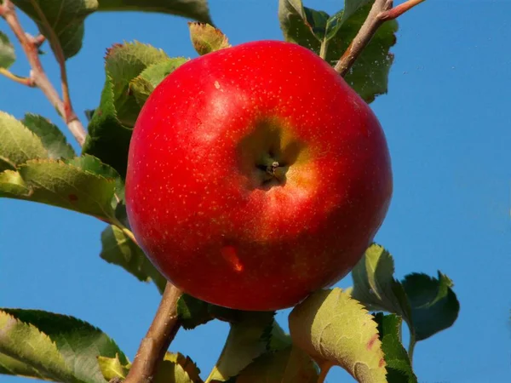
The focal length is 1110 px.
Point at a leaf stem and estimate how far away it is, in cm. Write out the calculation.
Location: (411, 346)
Endpoints: (410, 364), (412, 331)
Size in the image = √((412 - 410)² + (364 - 331)²) = 33 px
Physical size ≈ 1.2 cm
Distance from the camera = focal length × physical size / size in the image = 1110 × 1.2 / 33 = 40.4 cm
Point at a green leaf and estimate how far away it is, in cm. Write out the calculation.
Location: (118, 103)
Endpoints: (103, 161), (135, 42)
Size in the image = √((135 - 103)² + (161 - 42)²) = 123 px
Physical size ≈ 4.1 cm
Distance from the camera = focal length × physical size / size in the image = 1110 × 4.1 / 123 = 37.0 cm
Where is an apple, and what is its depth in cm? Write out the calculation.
Location: (256, 176)
Endpoints: (192, 294), (320, 59)
Size in the image = √((320 - 192)² + (294 - 59)²) = 268 px
Physical size ≈ 7.3 cm
Distance from the camera = focal length × physical size / size in the image = 1110 × 7.3 / 268 = 30.2 cm
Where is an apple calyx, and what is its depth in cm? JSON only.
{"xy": [272, 171], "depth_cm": 30.7}
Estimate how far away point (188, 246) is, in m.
0.299
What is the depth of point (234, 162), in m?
0.298
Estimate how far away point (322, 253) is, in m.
0.301
